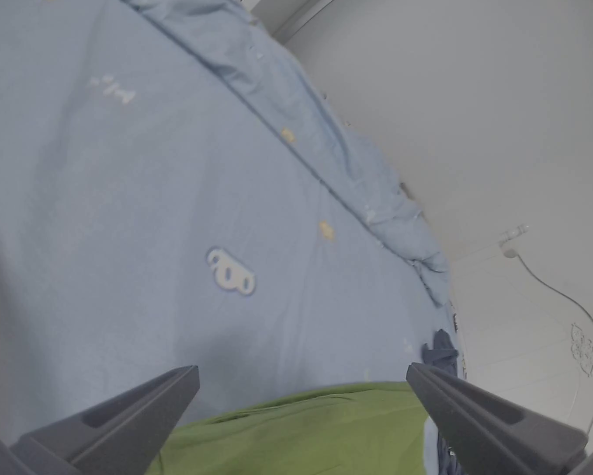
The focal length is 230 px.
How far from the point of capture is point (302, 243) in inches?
11.39

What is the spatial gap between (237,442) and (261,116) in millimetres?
418

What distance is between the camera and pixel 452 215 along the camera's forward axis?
1376 mm

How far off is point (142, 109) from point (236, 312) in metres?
0.224

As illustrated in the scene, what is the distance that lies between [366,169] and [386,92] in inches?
39.21

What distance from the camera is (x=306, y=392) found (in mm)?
180

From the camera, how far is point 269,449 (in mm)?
122

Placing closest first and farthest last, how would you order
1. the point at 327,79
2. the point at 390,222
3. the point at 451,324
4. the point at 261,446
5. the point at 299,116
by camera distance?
the point at 261,446, the point at 299,116, the point at 390,222, the point at 451,324, the point at 327,79

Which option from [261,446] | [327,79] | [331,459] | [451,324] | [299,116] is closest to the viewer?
[261,446]

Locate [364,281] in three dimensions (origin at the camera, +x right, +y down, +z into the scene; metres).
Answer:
(0.119, 0.075, 0.380)

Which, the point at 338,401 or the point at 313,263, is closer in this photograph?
the point at 338,401

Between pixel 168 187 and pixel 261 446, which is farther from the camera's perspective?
pixel 168 187

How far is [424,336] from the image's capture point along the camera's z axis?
20.75 inches

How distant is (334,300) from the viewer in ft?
0.944

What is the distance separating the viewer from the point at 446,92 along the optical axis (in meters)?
1.032

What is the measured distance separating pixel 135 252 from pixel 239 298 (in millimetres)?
91

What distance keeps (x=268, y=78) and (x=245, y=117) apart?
0.386ft

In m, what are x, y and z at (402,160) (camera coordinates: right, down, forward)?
(0.697, -0.519, 1.385)

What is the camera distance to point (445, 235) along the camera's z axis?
4.355 feet

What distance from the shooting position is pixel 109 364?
9.6cm

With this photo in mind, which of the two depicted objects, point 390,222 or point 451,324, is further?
point 451,324

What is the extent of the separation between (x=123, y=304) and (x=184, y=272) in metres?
0.052

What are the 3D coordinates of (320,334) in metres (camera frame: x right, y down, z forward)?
(0.027, 0.109, 0.240)
